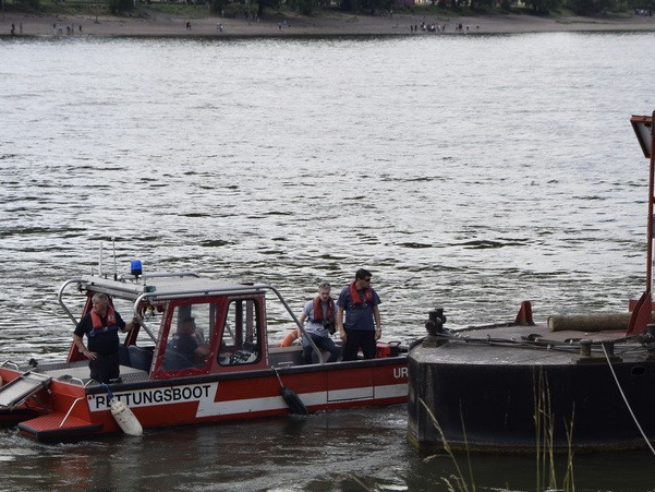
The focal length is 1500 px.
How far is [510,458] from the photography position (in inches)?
694

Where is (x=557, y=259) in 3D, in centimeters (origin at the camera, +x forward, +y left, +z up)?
(3478, -535, -30)

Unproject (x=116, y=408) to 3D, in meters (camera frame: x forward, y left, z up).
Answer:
(19.08, 2.66, -2.05)

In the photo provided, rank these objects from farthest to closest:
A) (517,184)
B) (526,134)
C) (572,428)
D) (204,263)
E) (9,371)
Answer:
1. (526,134)
2. (517,184)
3. (204,263)
4. (9,371)
5. (572,428)

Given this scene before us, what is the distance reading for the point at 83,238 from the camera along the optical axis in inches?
1522

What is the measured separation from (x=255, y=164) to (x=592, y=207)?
17514mm

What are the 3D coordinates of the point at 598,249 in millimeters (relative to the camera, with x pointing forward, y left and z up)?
(36470, -6623, -75)

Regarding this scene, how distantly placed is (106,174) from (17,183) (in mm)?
4431

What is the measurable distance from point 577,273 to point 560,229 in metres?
7.43

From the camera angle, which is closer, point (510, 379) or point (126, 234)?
point (510, 379)

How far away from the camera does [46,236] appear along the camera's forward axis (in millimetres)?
39023

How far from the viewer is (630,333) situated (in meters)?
18.3

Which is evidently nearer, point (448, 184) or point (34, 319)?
point (34, 319)

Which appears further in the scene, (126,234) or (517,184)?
(517,184)

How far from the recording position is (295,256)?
35.7m

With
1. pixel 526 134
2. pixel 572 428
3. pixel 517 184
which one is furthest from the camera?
pixel 526 134

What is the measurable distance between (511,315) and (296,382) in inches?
315

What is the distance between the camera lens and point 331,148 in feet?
215

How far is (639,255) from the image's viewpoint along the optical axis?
3530 cm

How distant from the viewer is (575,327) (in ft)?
62.1

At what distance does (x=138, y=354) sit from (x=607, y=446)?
6.39 m

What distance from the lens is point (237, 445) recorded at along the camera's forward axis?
18889 mm

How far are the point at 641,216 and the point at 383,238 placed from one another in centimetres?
879
